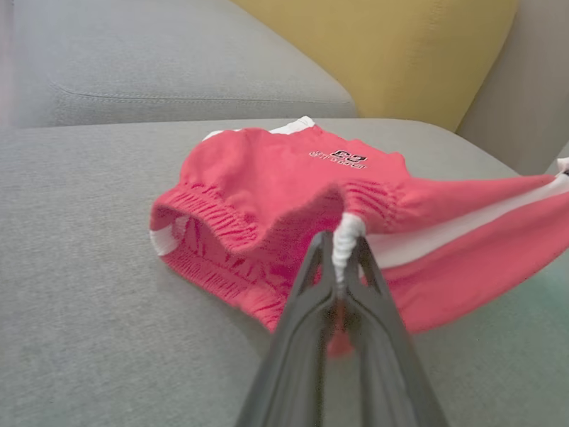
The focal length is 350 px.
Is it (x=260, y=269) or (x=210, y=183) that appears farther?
(x=210, y=183)

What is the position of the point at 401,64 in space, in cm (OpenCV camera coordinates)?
(23.8, -30.5, 68.1)

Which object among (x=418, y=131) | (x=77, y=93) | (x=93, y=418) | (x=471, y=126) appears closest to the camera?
(x=93, y=418)

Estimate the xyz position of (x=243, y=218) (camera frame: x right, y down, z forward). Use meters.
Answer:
(-0.021, 0.003, 0.191)

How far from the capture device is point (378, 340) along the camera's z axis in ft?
0.22

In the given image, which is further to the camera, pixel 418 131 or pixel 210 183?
pixel 418 131

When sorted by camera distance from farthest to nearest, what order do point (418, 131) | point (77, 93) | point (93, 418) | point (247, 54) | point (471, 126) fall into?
point (471, 126) > point (247, 54) > point (418, 131) > point (77, 93) > point (93, 418)

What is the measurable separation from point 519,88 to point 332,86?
0.46 metres

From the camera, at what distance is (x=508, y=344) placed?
23.6 cm

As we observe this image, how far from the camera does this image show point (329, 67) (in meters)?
0.84

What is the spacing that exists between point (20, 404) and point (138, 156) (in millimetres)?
207

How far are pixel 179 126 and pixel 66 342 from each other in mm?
262

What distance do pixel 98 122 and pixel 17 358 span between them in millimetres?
390

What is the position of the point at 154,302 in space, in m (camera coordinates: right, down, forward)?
(-0.071, 0.050, 0.205)

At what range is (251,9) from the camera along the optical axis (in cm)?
112.8

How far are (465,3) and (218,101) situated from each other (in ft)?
1.64

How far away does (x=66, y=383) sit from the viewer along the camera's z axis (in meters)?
0.17

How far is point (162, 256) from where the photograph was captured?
222 mm

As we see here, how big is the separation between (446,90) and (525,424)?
712 millimetres

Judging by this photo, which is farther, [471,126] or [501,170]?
[471,126]

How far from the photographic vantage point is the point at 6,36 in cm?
134.1

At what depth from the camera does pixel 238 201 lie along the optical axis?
0.20m

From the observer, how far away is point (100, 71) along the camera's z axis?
51.0 centimetres
